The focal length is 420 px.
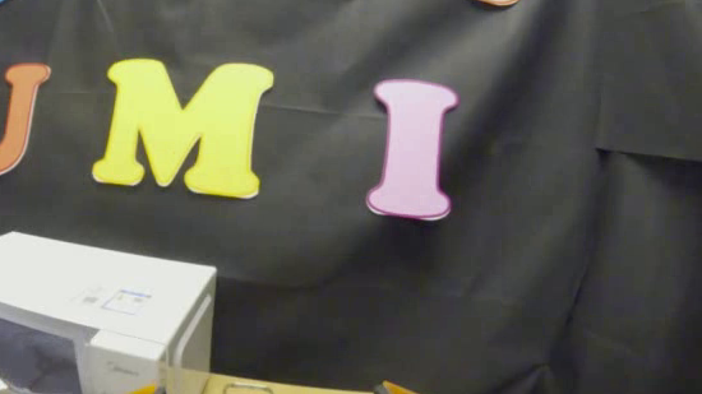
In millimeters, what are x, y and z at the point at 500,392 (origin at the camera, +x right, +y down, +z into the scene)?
(392, 511, 848)

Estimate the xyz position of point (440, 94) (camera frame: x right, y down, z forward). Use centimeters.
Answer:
(19.2, -23.8, 81.4)

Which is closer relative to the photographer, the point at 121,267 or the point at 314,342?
the point at 121,267

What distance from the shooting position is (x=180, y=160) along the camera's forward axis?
779 millimetres

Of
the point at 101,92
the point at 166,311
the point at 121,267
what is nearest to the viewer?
the point at 166,311

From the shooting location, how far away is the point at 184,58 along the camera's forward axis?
77.9 centimetres

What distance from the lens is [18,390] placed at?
40.7cm

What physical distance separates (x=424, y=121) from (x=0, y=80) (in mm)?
910

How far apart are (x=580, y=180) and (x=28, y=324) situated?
104.5 centimetres

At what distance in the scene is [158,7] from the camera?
74.3 centimetres

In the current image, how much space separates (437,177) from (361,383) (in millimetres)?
528

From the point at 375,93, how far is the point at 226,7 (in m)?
0.390

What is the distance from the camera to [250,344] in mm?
814

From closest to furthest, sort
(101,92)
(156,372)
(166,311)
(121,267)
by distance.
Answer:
(156,372) → (166,311) → (121,267) → (101,92)

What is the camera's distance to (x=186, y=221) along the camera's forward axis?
79.0cm

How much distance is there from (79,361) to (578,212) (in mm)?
968

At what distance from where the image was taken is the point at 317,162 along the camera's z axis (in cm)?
80.6

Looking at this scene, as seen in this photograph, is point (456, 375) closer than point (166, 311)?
No

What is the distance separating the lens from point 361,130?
0.809 m

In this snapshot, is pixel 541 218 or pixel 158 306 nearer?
pixel 158 306

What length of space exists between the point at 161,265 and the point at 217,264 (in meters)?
0.183

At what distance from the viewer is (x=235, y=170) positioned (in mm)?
797

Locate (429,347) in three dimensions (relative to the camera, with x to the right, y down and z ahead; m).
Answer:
(0.185, 0.363, 0.835)
